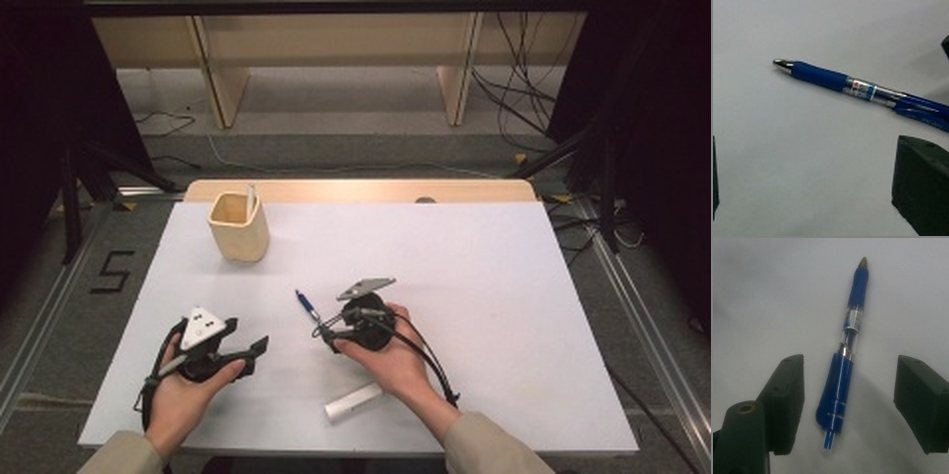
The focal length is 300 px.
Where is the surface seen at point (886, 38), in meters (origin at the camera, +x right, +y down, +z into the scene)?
(0.047, -0.070, 0.283)

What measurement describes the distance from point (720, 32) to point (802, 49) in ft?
0.239

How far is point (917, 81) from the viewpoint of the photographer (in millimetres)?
246

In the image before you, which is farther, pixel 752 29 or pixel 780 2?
pixel 780 2

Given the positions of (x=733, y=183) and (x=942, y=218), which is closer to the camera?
(x=942, y=218)

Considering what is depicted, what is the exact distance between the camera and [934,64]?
0.265 m

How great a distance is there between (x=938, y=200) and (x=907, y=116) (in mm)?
136

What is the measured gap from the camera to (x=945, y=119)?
0.680 ft

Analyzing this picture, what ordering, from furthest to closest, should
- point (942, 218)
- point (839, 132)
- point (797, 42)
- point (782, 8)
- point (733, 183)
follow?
point (782, 8) → point (797, 42) → point (839, 132) → point (733, 183) → point (942, 218)

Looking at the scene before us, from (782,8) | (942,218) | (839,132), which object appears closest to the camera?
(942,218)

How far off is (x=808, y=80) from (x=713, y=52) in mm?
82

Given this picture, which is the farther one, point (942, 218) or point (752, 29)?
point (752, 29)

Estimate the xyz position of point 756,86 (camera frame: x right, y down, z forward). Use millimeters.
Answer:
(-53, -23, 214)

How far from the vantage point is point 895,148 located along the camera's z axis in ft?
0.636

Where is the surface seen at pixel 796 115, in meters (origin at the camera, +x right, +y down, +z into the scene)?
(-0.024, -0.002, 0.200)

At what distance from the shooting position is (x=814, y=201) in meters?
0.159

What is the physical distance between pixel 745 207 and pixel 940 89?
16.8 centimetres

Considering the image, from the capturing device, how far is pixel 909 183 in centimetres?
9.5

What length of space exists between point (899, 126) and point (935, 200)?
0.416ft

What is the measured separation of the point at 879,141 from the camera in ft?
0.643

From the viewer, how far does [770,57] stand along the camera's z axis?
0.238 metres

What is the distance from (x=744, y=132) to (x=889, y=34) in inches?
6.74

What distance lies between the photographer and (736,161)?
0.167 meters
